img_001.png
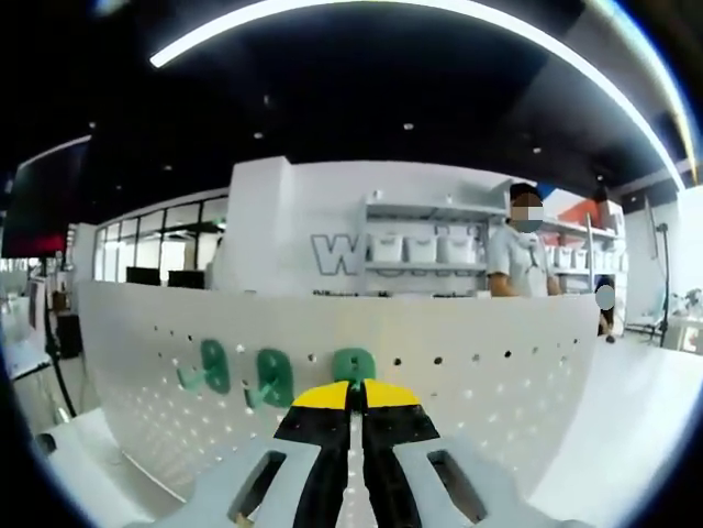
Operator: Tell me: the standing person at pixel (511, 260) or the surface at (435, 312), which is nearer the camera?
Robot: The surface at (435, 312)
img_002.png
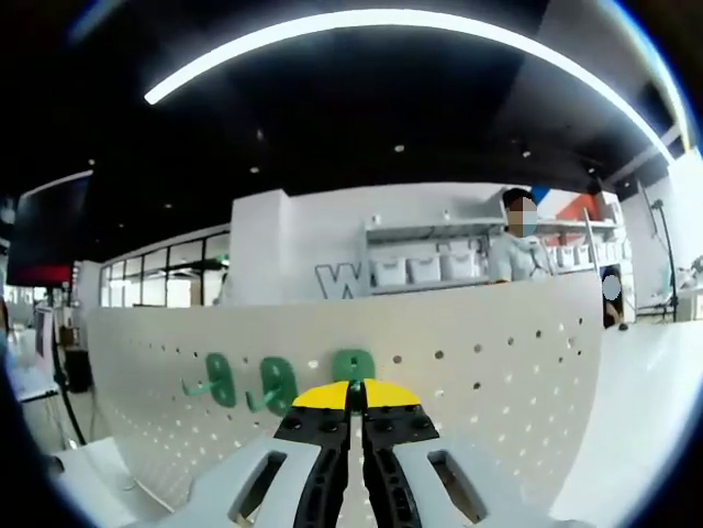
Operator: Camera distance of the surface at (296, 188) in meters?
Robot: 2.75m
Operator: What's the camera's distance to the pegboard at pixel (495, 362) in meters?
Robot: 0.12m
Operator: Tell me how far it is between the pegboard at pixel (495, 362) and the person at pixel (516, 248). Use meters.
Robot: 1.24m
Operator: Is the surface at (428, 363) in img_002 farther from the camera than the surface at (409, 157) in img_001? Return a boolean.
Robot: False
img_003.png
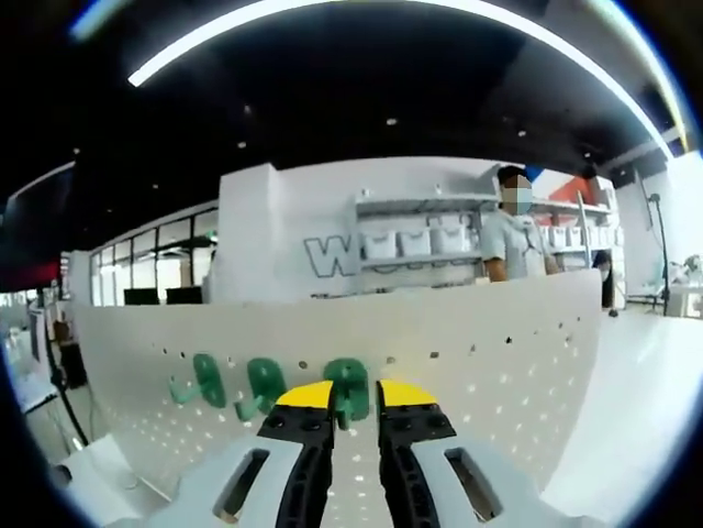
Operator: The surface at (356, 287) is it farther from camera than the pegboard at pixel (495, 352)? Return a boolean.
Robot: True
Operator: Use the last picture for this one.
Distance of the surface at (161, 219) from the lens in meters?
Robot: 3.29m
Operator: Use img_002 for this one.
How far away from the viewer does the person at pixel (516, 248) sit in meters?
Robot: 1.06m
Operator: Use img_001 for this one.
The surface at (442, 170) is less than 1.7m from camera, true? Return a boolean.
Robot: False
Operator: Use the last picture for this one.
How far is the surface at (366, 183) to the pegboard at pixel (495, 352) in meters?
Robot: 2.75m
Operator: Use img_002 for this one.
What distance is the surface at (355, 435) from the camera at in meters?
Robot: 0.13m
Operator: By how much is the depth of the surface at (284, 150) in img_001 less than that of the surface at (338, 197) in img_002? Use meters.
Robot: 0.38m
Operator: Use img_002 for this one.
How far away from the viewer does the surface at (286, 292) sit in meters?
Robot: 2.66m
